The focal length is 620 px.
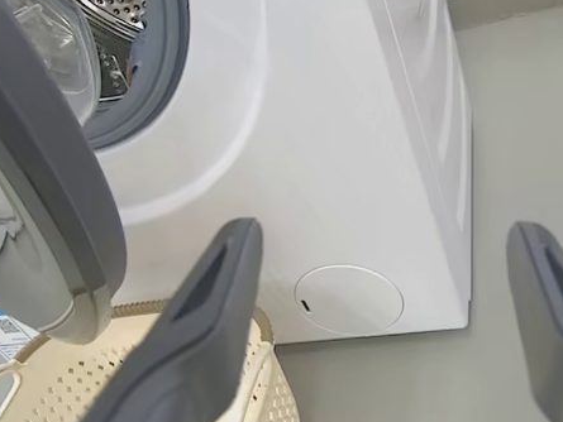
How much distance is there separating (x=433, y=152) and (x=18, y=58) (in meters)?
0.368

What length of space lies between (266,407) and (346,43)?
277mm

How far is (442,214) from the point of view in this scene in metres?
0.543

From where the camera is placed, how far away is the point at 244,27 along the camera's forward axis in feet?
1.480

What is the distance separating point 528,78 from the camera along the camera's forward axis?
91.2 cm

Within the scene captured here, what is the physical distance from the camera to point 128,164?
57.4 cm

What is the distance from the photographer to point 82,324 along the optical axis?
0.354 m

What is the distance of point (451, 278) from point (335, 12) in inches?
10.65

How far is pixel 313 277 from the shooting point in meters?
0.591

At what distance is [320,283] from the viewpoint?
1.949 ft

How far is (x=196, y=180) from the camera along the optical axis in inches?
22.00

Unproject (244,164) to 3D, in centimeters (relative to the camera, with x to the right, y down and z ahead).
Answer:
(-2.9, -3.8, 51.7)

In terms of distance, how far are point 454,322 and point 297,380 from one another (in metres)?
0.173

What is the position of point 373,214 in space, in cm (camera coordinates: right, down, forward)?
(7.8, 0.3, 52.2)

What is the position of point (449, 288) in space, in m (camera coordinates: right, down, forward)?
(0.153, 0.071, 0.562)

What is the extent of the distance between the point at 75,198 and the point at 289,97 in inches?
8.32

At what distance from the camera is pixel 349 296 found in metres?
0.598
